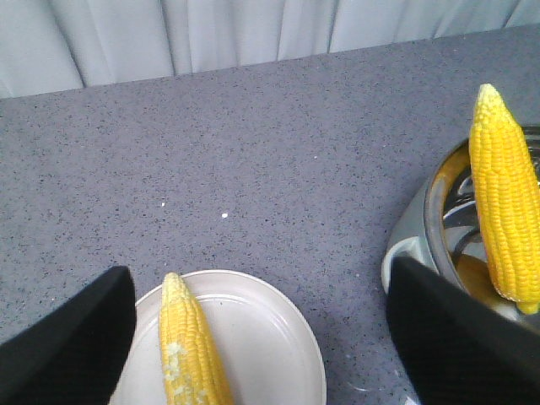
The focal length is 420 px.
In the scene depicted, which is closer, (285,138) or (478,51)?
(285,138)

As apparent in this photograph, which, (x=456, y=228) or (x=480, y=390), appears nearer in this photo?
(x=480, y=390)

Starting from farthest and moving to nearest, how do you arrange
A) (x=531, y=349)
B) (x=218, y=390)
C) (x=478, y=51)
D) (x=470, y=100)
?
(x=478, y=51) > (x=470, y=100) > (x=218, y=390) > (x=531, y=349)

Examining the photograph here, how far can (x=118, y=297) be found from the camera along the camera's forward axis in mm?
104

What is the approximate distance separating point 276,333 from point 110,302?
0.998ft

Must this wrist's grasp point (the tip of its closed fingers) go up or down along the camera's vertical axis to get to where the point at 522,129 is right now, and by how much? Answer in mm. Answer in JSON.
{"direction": "up", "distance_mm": 78}

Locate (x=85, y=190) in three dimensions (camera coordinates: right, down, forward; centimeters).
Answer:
(-20.1, 0.7, 48.1)

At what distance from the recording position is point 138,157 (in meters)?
0.512

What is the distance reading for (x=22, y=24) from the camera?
49.2cm

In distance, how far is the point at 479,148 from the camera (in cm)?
33.7

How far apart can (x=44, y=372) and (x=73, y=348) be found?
0.039 ft

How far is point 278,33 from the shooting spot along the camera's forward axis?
1.951ft

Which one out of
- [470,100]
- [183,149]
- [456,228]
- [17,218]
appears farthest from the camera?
[470,100]

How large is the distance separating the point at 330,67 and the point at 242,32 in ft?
0.454

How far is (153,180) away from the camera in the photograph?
0.491 metres

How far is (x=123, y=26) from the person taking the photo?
1.727 ft

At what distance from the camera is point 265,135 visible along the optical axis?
53.7cm

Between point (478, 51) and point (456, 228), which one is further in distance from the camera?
point (478, 51)

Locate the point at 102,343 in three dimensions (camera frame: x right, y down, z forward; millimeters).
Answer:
(-36, 37, 96)

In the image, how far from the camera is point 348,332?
1.279 feet

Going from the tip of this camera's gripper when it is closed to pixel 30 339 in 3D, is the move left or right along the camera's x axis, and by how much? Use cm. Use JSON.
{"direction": "left", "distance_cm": 4.2}

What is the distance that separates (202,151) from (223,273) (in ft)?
0.588

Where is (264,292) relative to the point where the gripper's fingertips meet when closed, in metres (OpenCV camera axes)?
(0.004, 0.072, 0.273)

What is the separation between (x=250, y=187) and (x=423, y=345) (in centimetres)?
39.3

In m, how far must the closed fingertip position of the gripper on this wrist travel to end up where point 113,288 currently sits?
0.041

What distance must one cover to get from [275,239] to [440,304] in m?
0.359

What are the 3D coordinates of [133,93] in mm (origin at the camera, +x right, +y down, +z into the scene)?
(-175, -126, 577)
